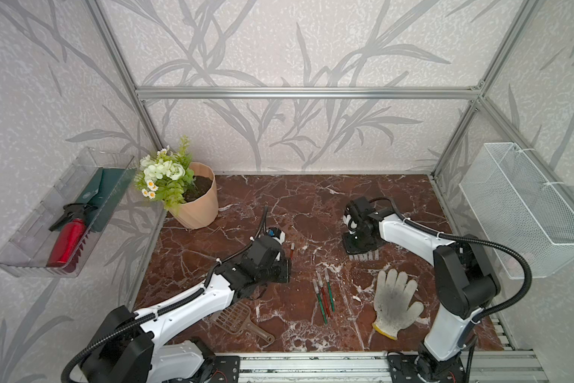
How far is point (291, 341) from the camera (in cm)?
80.4
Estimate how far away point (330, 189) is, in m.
1.18
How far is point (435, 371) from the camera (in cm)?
65.3
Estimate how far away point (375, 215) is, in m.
0.70
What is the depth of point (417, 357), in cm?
68.4
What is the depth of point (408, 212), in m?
1.10
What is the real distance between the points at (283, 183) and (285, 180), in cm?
1.9
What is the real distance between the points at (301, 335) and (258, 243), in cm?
36.2
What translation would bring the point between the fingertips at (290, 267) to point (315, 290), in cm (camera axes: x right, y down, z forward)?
8.1, 8.7, 5.7
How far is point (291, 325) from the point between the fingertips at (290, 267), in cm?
17.3
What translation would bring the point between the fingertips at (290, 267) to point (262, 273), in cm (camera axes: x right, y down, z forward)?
-6.8, -2.6, -16.3
